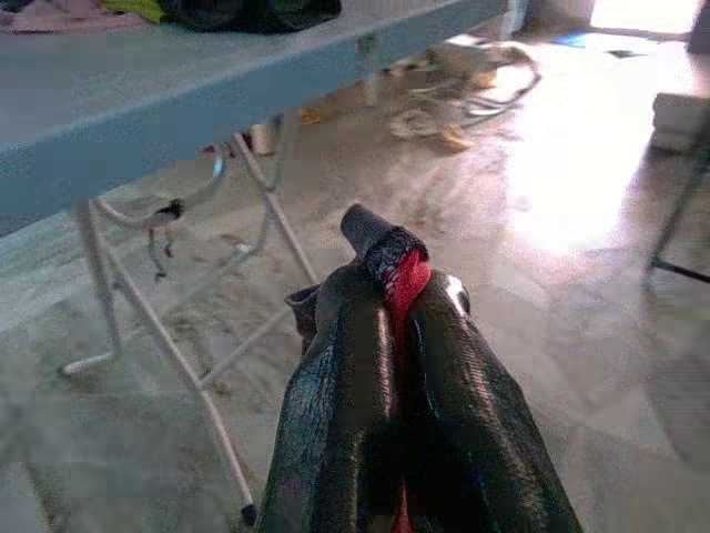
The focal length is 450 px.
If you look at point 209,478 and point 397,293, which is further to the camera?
point 209,478

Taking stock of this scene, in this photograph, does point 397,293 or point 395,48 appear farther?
point 395,48

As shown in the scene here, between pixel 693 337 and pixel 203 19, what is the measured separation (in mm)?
1106

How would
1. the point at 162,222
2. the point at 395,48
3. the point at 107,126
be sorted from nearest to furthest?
the point at 107,126, the point at 395,48, the point at 162,222

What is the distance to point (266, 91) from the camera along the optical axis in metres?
0.314

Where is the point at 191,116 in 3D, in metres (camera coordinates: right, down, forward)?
(-0.101, -0.093, 0.271)

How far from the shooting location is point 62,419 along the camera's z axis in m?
0.889

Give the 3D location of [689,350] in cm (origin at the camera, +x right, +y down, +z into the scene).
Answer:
(70.4, 17.3, 94.0)

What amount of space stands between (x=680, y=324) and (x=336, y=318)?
117.6cm

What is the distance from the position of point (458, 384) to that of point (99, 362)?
1039mm

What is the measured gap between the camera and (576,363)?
94.9 cm

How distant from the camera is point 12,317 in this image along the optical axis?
1095 millimetres

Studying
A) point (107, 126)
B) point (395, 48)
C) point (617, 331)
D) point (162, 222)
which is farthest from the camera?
point (617, 331)

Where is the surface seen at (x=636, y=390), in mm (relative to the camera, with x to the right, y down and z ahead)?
(560, 244, 893)

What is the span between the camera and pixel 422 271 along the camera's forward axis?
0.259ft

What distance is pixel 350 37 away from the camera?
371 mm

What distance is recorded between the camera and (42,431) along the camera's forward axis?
2.864 feet

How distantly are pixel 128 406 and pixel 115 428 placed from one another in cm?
4.4

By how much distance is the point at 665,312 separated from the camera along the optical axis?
3.342ft

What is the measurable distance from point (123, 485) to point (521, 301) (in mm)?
917

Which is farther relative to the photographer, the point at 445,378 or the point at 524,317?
the point at 524,317

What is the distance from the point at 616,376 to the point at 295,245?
0.710 metres

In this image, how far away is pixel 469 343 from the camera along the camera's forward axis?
2.60 inches
